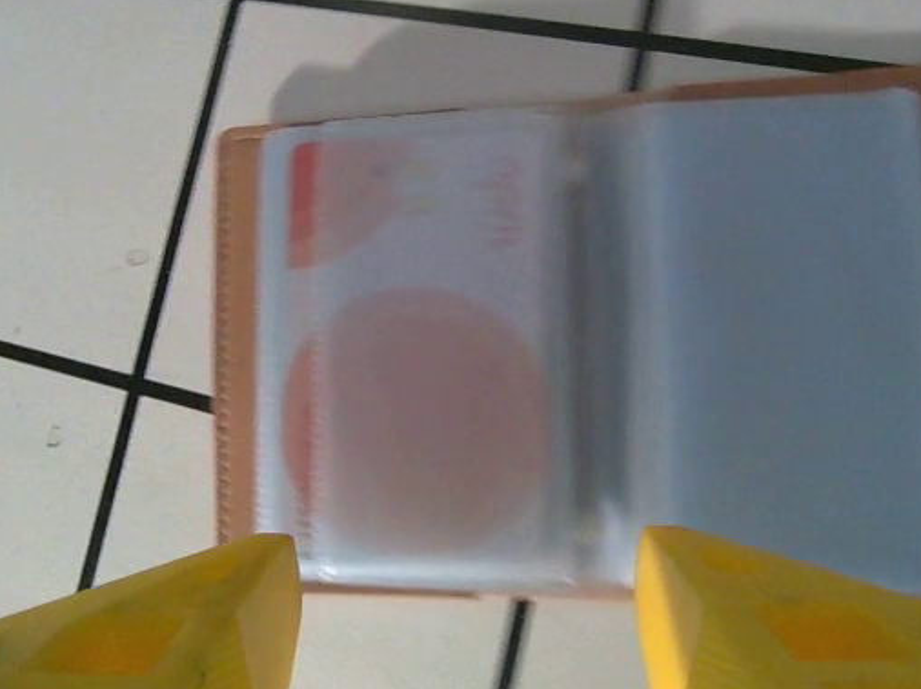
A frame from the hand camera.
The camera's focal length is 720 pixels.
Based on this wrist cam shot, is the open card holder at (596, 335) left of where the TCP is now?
No
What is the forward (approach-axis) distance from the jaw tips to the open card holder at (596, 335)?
About 0.060 metres, forward only.
